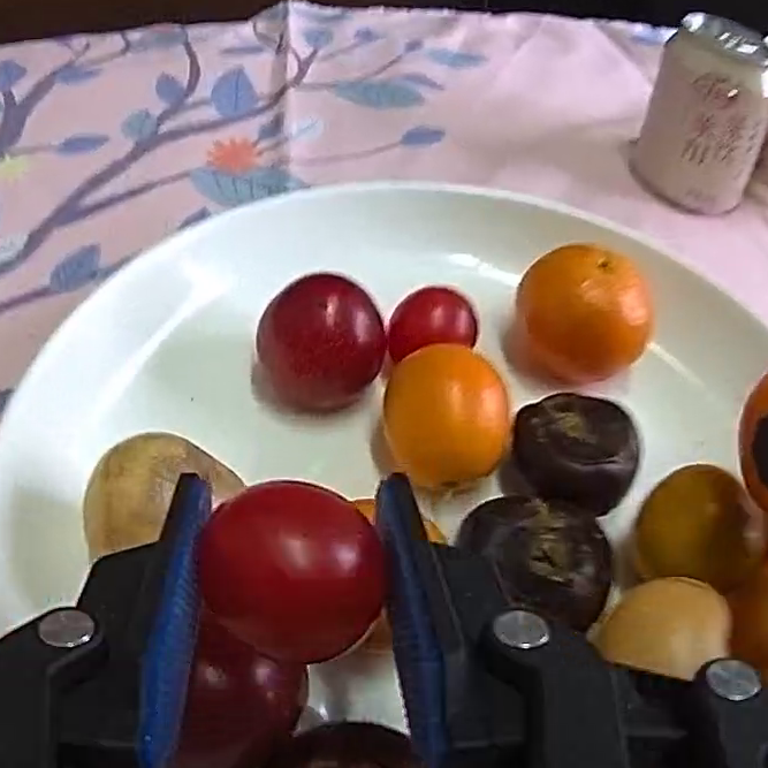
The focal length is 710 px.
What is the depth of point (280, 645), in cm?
10.2
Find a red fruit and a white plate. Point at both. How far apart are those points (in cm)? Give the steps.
Red fruit: at (322, 329), depth ≈ 20.0 cm
White plate: at (157, 350), depth ≈ 21.4 cm
Gap in the image plane ≈ 5.0 cm
Depth gap = 21.4 − 20.0 = 1.4 cm
Straight-line distance = √(gap in the image plane² + depth gap²) = √(5.0² + 1.4²) = 5.2 cm
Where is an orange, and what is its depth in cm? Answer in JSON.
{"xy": [585, 304], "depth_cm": 20.6}
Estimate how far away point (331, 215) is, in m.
0.25
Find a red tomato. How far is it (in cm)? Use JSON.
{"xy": [290, 563], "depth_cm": 9.9}
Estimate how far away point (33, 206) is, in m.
0.30
